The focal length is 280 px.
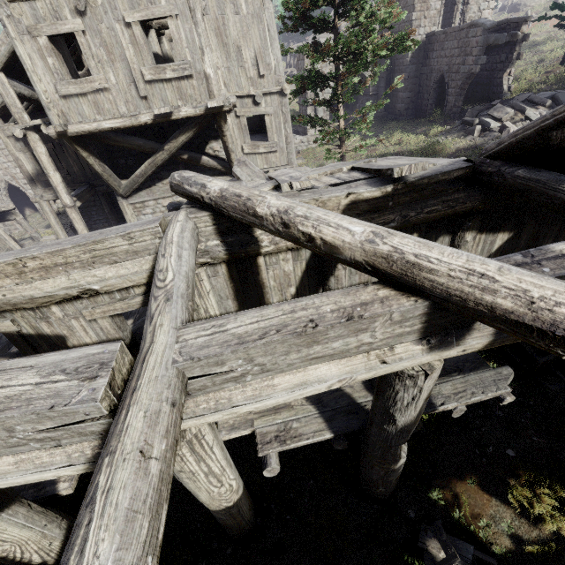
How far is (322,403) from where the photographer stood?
4727 mm

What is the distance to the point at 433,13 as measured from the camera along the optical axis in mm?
19484

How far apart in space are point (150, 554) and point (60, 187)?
13640mm

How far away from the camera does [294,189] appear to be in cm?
432

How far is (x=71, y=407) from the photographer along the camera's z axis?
1.78 m

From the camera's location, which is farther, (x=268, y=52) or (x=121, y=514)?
(x=268, y=52)

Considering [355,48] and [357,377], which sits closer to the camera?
[357,377]

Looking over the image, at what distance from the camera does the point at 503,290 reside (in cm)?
175

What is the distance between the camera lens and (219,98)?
805 cm

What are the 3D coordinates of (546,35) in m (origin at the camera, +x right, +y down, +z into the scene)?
(27.19, -25.37, 29.05)

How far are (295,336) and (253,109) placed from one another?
1090 cm

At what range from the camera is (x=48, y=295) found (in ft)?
13.5

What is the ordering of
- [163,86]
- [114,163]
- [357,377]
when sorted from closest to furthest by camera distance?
[357,377] → [163,86] → [114,163]

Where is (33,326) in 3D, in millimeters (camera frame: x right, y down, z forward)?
(-4020, 707, 4570)

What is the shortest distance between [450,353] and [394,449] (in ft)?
6.20

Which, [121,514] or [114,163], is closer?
[121,514]

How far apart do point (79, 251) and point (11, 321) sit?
5.98 ft

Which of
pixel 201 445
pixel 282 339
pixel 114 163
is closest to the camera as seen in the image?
pixel 282 339

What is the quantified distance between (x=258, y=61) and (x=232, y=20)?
1296 mm

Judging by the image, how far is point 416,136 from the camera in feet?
59.4

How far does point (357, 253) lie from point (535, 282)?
1.15m

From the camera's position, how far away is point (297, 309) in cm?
224

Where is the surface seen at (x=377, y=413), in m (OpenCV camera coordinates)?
(1.14, 1.57, 3.39)
